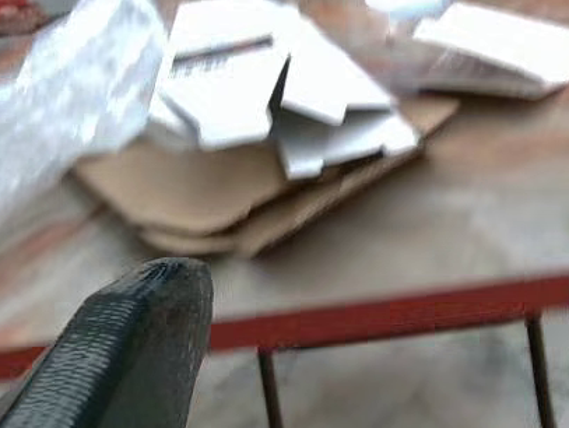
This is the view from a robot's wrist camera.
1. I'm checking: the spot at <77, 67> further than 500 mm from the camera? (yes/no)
no
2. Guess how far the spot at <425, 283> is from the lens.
190 mm
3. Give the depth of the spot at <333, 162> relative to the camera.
242 mm
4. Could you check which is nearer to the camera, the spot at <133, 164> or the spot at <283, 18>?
the spot at <133, 164>
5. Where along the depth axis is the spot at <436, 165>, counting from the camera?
250 mm
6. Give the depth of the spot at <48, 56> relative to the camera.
294 mm
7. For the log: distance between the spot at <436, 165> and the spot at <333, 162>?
48 mm
